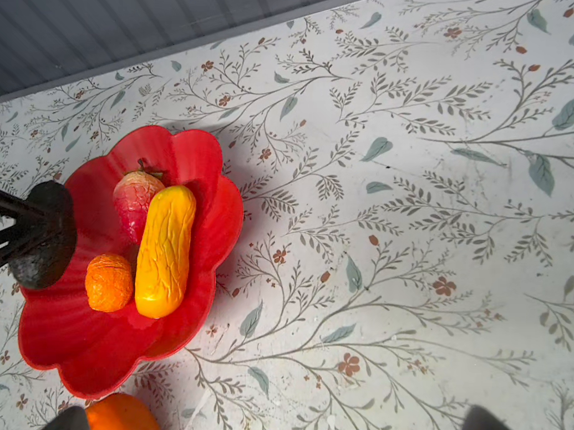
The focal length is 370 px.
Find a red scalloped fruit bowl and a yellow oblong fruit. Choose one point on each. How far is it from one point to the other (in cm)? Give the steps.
Red scalloped fruit bowl: at (97, 344), depth ≈ 35.0 cm
Yellow oblong fruit: at (171, 211), depth ≈ 35.9 cm
Offset in the image plane ≈ 13.5 cm
Depth offset = 35.9 - 35.0 = 0.9 cm
Distance = √(offset in the image plane² + depth offset²) = √(13.5² + 0.9²) = 13.5 cm
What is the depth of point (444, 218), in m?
0.30
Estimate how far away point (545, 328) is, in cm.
24.7
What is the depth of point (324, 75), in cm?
41.8
